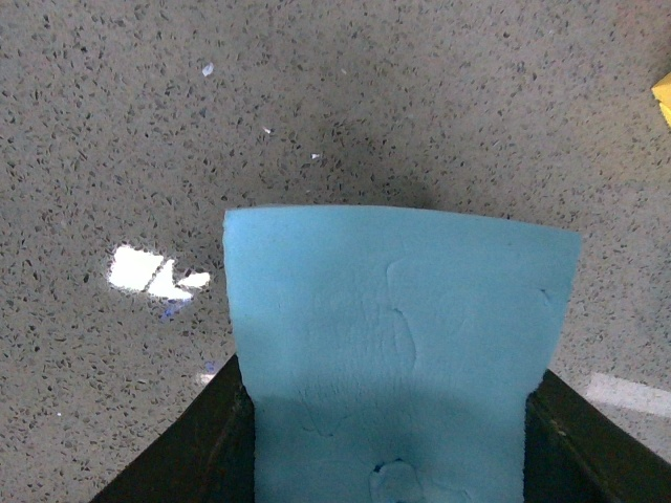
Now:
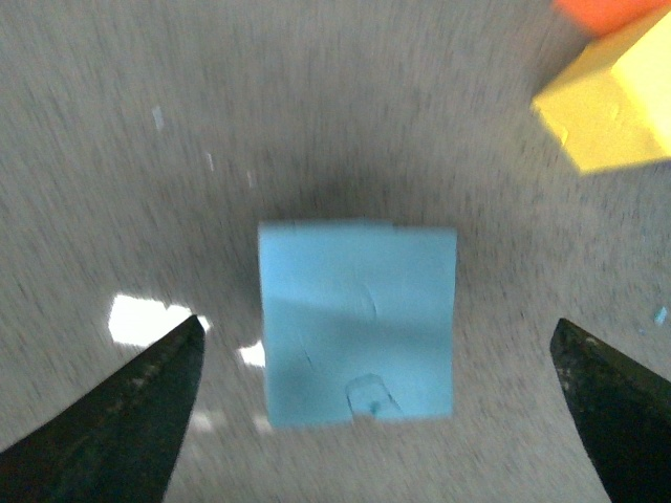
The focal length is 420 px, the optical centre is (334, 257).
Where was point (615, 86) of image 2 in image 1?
out of view
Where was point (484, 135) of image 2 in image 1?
[592, 125]
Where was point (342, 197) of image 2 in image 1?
[421, 190]
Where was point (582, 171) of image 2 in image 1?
out of view
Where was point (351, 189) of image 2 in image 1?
[433, 181]
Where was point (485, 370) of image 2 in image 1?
hidden
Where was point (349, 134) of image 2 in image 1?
[437, 114]
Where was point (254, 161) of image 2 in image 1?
[322, 141]
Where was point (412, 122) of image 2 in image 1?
[511, 103]
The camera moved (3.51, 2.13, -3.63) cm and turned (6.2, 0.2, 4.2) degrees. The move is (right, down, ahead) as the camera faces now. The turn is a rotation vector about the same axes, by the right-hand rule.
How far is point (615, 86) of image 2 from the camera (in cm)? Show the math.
Same point in image 1: out of view, so can't triangulate
Estimated depth ≈ 20.4 cm
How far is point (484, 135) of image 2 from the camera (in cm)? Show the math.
Same point in image 1: (592, 125)
Lens distortion: small
Without the rotation = (592, 125) rotated by (-6.2, -0.2, -4.2) degrees = (574, 156)
Shift in x = 574 − 484 = 90 px
Pixels from centre = 574 − 334 = 240 px
Depth = (focal length × move right − pixels from centre × move ahead) / shift = (420 × 3.51 − 240 × (-3.63)) / 90 = (1474.2 − (-871.2)) / 90 = 2345.4 / 90 = 26.1 cm
